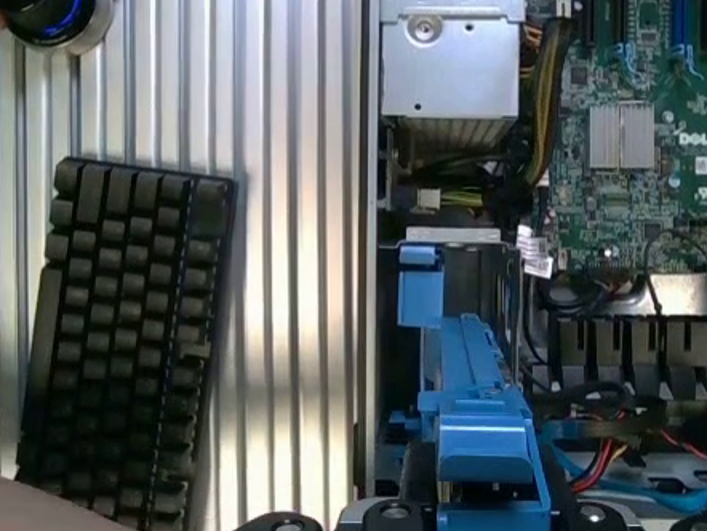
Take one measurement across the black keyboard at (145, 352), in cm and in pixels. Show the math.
Real size ≈ 11.6 cm
Opposite edges: (34, 338), (207, 361)
Size in pixels = √((207 - 34)² + (361 - 338)²) = 175 px
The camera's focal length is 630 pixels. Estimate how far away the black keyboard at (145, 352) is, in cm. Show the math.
Depth = focal length × real size / size in pixels = 630 × 11.6 / 175 = 41.8 cm
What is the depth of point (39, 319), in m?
0.419
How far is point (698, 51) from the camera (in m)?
0.422
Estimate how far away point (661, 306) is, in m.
0.436
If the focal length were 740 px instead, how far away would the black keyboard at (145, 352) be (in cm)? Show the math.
Depth = focal length × real size / size in pixels = 740 × 11.6 / 175 = 49.1 cm
